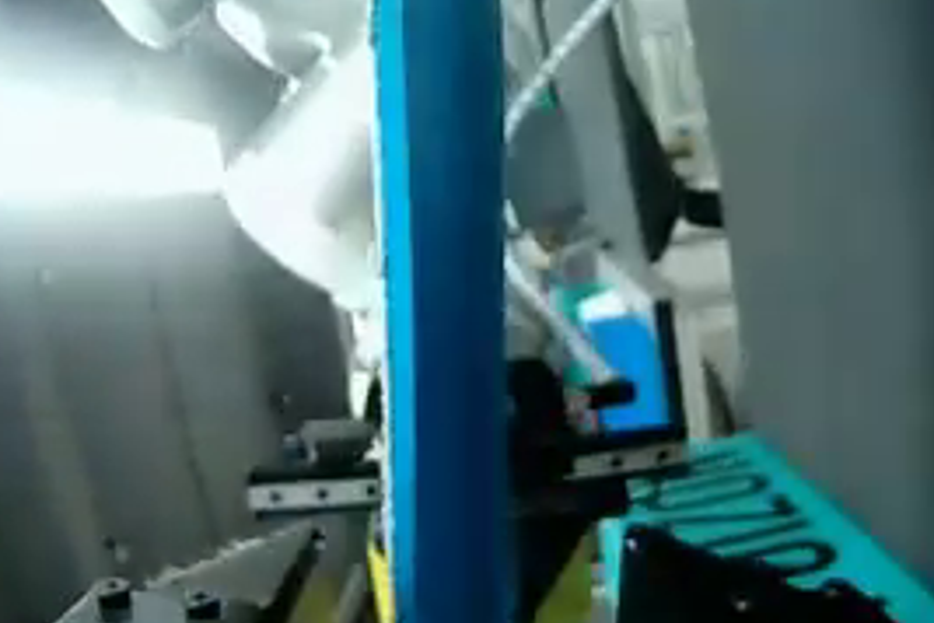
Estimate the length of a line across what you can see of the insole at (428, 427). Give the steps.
Real span ≈ 1.3 cm
Edge pixels: (387, 429), (506, 425)
Apparent span = √((506 - 387)² + (429 - 425)²) = 119 px
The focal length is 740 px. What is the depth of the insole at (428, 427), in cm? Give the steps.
Depth = focal length × real span / apparent span = 740 × 1.3 / 119 = 8.1 cm
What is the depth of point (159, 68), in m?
4.022
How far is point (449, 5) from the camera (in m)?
0.073
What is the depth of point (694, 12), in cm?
61.1
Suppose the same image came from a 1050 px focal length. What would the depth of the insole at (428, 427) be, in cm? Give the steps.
Depth = focal length × real span / apparent span = 1050 × 1.3 / 119 = 11.5 cm
